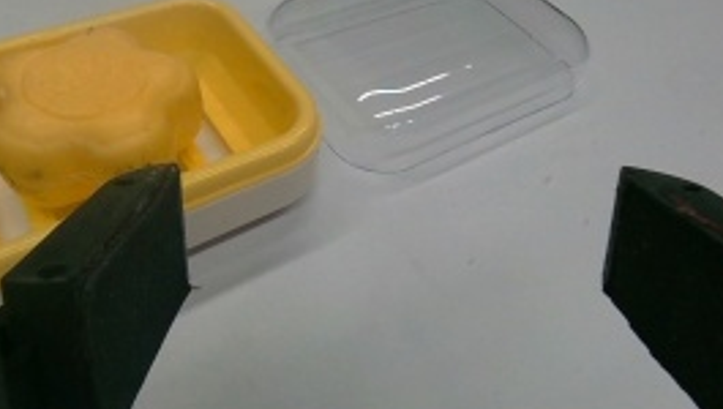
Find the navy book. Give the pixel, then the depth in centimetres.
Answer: This photo doesn't show any navy book.
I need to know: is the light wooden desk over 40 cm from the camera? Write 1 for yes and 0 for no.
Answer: This image doesn't seem to have a light wooden desk in it.
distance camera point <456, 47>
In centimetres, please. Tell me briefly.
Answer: 28.4 cm from the camera.
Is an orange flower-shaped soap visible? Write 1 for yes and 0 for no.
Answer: 1
